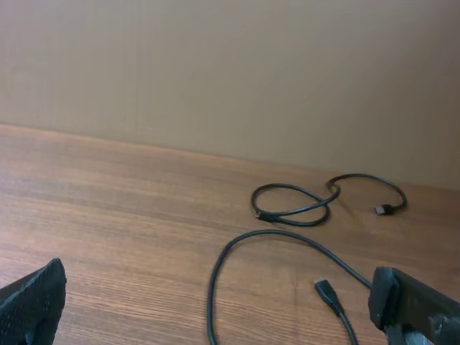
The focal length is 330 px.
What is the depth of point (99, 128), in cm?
64.8
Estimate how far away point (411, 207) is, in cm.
54.1
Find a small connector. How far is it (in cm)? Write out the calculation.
Pixel: (327, 293)
Opposite edges: (318, 280), (341, 314)
Apparent size = √((341 − 318)² + (314 − 280)²) = 41 px
True size ≈ 4.0 cm
Distance = focal length × true size / apparent size = 330 × 4.0 / 41 = 32.2 cm
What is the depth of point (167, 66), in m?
0.583
